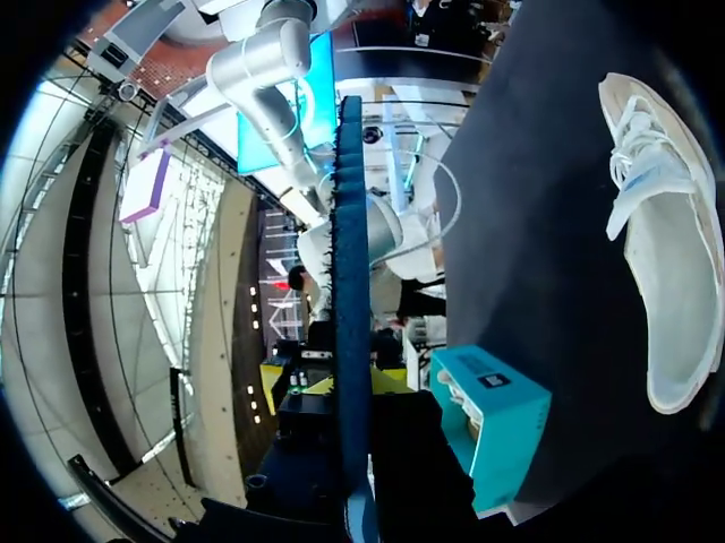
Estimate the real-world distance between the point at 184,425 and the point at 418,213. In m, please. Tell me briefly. Roughly 6.26 meters.
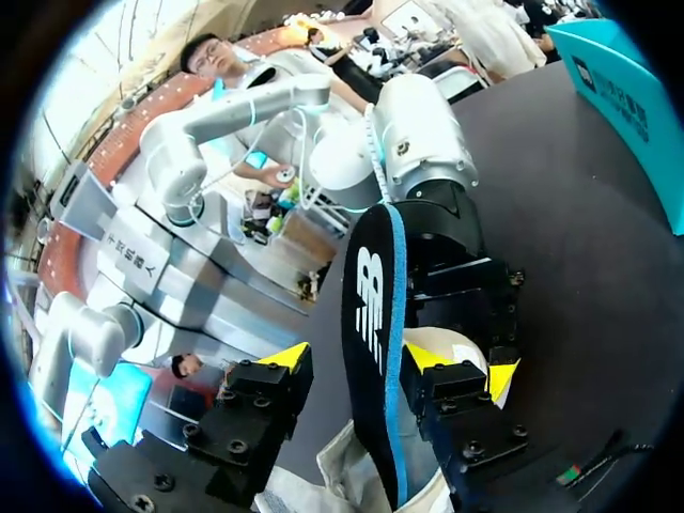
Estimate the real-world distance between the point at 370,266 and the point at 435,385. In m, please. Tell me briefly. Roughly 0.06 meters.
